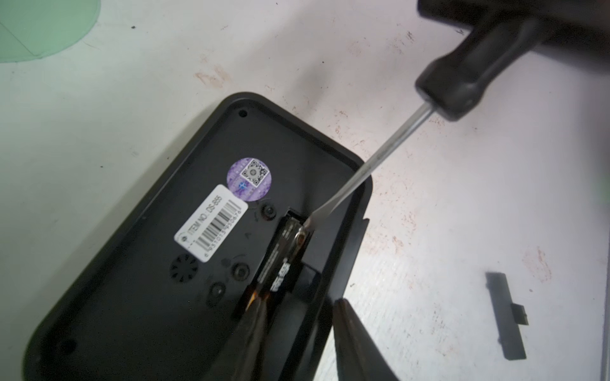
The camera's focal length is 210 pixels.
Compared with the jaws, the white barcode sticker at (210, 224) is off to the left.
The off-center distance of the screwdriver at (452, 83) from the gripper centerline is 0.049 meters to the right.
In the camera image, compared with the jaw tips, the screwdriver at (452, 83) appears higher.
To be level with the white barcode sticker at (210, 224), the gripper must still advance 0.023 meters.
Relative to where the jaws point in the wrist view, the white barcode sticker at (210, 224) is 0.026 meters up.
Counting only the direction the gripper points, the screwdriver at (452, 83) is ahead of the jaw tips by 0.013 meters.
